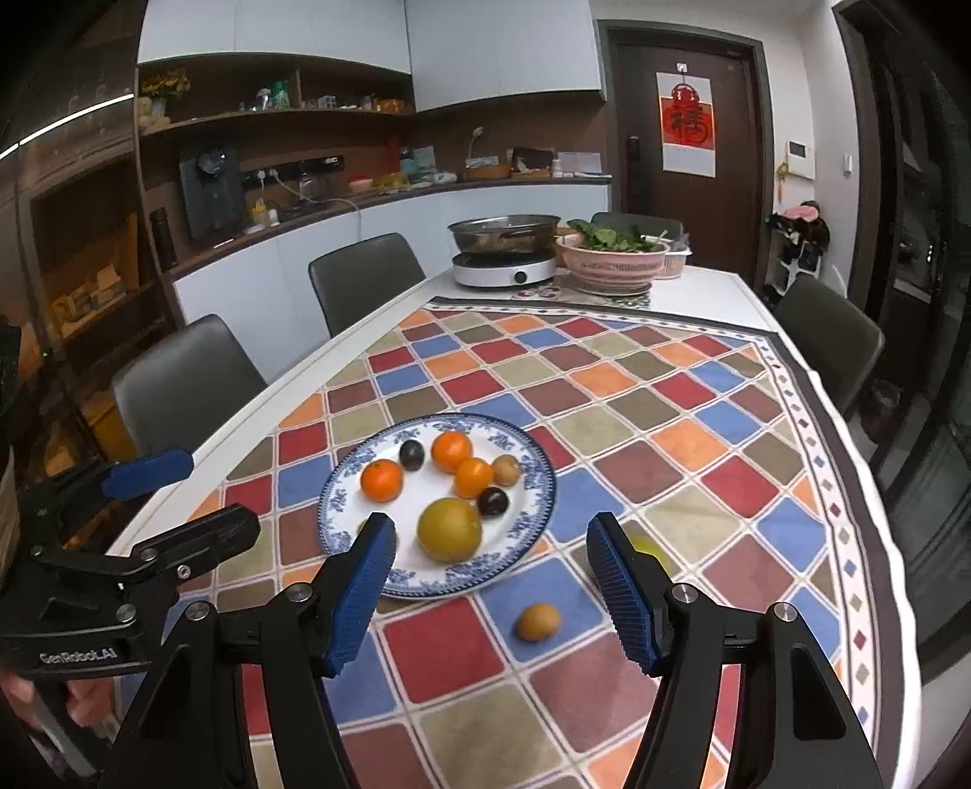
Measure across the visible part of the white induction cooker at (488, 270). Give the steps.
Physical span ≈ 23.1 cm
Endpoints: (453, 271), (555, 270)
Apparent span = √((555 − 453)² + (271 − 270)²) = 102 px
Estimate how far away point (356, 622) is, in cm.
8.0
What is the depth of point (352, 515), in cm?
31.7
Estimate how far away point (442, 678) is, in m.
0.20
